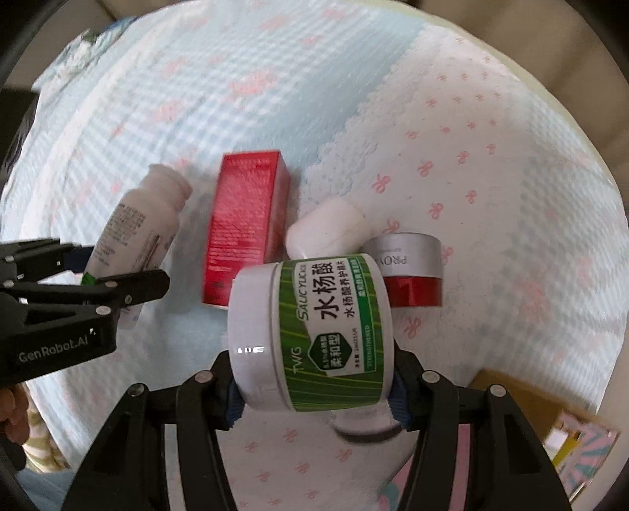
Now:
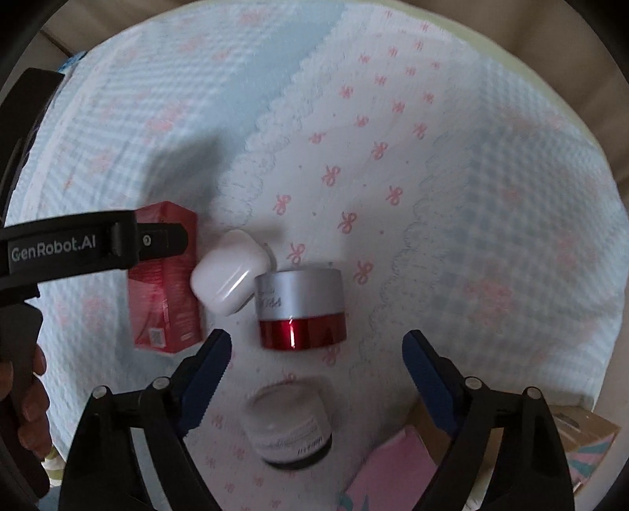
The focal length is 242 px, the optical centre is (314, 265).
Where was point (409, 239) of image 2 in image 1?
[480, 234]
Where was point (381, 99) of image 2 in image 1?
[459, 115]
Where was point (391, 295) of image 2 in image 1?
[465, 278]
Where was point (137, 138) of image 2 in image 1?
[216, 96]
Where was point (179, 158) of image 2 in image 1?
[272, 122]
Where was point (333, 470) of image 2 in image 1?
[384, 454]
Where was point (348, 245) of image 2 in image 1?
[436, 229]
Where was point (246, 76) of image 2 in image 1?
[340, 65]
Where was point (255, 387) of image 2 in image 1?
hidden
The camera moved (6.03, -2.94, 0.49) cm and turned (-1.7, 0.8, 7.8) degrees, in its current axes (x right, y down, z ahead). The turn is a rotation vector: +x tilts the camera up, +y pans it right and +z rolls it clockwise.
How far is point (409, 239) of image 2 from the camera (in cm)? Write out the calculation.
In image 1: (480, 234)
Lens distortion: too large to triangulate
Depth by eye ≈ 15.2 cm
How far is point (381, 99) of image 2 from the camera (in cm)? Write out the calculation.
In image 1: (459, 115)
Lens distortion: too large to triangulate
Depth by eye ≈ 16.0 cm
